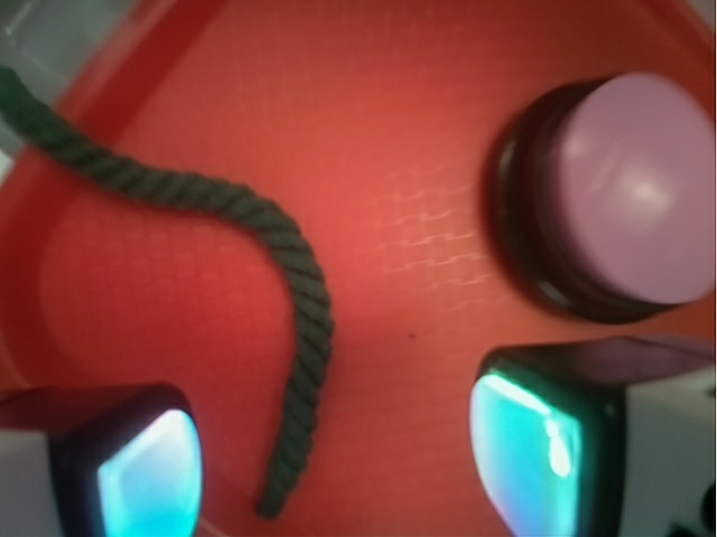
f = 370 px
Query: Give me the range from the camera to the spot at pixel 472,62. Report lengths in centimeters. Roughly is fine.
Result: 13 cm
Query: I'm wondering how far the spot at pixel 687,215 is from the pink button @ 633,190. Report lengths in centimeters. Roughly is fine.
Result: 2 cm
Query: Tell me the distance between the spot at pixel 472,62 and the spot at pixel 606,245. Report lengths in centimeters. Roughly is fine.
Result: 8 cm
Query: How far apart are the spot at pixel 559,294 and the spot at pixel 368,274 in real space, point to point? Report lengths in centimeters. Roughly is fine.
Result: 7 cm
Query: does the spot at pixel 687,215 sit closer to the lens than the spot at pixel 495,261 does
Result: Yes
